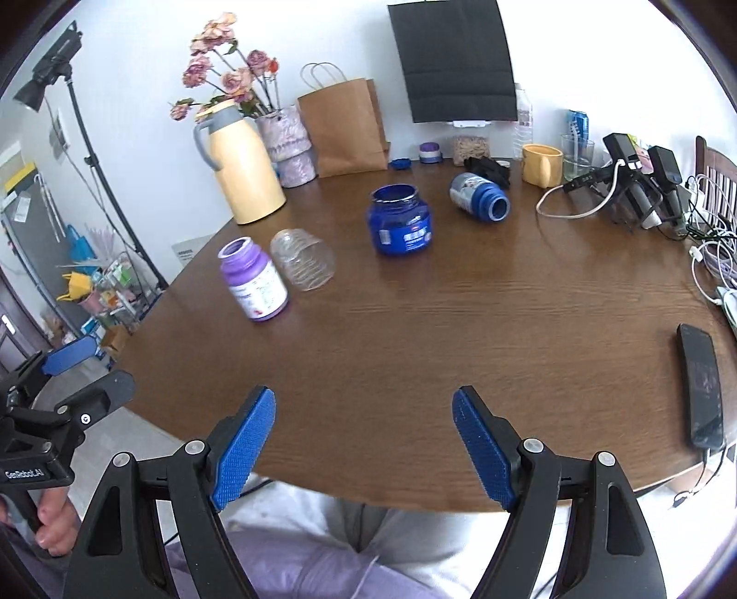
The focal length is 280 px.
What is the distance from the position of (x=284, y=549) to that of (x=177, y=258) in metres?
1.48

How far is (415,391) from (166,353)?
0.37m

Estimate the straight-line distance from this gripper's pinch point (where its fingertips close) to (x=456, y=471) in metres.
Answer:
0.12

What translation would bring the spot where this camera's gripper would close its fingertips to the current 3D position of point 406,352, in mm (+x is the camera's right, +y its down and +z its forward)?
(39, 3, 144)

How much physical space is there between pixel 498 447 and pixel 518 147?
77.6cm

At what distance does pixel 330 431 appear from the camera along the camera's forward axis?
0.23 metres

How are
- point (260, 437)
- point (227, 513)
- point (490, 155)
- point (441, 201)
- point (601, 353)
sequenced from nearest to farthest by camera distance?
1. point (260, 437)
2. point (601, 353)
3. point (227, 513)
4. point (441, 201)
5. point (490, 155)

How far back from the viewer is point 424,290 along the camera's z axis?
329 millimetres

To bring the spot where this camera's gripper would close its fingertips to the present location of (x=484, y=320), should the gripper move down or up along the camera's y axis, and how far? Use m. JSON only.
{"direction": "up", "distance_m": 0.027}

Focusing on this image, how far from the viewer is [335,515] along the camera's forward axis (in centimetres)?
31.2

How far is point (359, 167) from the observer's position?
2.265ft

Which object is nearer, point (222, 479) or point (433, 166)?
point (222, 479)

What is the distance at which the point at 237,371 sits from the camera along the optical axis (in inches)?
11.90

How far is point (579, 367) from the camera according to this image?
0.685 ft

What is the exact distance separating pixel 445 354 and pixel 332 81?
74.7cm

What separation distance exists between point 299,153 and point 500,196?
0.56m

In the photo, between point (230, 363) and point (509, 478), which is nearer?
point (509, 478)

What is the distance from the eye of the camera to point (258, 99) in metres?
0.53

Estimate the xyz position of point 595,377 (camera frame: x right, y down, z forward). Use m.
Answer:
(0.215, 0.062, 0.196)

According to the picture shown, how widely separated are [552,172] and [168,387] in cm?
75.5

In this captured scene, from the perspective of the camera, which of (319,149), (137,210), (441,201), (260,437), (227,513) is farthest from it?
(137,210)

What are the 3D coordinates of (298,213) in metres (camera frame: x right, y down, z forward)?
(-0.148, -0.216, 0.586)

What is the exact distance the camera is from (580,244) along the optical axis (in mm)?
325

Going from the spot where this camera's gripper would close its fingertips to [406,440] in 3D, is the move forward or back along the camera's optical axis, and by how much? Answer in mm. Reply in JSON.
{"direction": "forward", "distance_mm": 82}

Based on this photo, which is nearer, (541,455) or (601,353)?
(541,455)

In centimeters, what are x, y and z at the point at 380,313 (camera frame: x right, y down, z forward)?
(1.6, 0.2, 31.7)

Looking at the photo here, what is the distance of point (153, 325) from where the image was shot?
42.1cm
